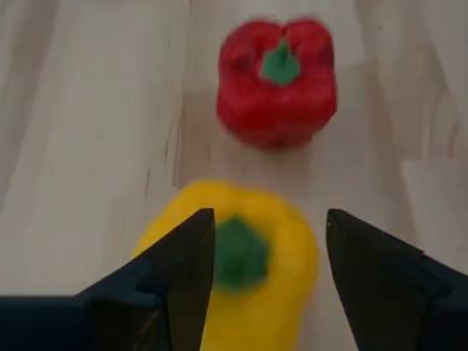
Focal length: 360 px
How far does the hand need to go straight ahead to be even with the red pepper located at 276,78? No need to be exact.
around 0.08m

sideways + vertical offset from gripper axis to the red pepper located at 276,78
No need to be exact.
right by 0.01m, then up by 0.04m

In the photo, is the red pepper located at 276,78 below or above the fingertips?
above

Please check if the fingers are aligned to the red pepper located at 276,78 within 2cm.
no

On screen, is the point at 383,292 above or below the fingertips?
below

